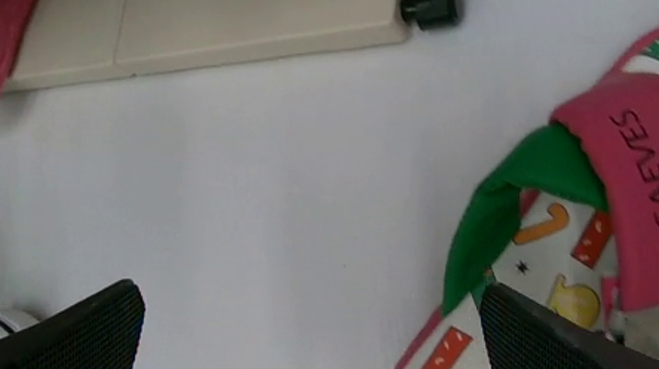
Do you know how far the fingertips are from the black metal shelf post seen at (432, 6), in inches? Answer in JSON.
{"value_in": 9.2}
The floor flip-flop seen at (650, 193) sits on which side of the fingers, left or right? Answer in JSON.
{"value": "right"}
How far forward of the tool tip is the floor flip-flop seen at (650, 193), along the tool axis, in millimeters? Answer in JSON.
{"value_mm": 54}
